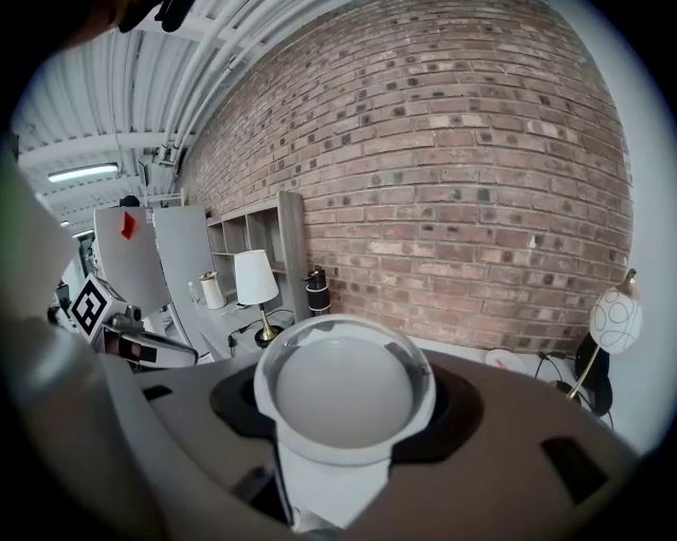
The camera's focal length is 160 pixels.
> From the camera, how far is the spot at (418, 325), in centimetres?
Estimated at 55.8 centimetres.
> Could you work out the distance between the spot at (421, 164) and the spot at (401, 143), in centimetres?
Just about 9.9 centimetres.
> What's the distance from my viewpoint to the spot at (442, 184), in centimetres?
About 40.3 centimetres.
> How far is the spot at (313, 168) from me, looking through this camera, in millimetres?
The depth is 607 millimetres.
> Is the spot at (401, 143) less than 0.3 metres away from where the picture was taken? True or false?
false
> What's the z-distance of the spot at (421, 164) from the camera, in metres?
Looks like 0.415 metres.
